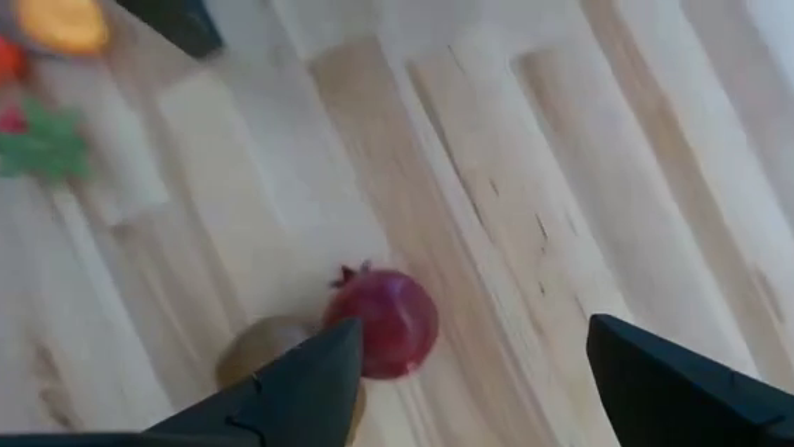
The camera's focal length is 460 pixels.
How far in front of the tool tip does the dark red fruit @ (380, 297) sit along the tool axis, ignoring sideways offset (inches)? 3.0
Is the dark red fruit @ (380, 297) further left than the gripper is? yep
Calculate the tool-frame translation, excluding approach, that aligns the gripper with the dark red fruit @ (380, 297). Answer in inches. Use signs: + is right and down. [-1.4, 1.1]
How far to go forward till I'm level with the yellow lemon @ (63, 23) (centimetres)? 13.0
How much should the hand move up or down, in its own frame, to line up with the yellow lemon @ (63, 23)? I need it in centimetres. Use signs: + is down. -8.1
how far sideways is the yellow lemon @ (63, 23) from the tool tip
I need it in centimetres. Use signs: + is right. -17.9
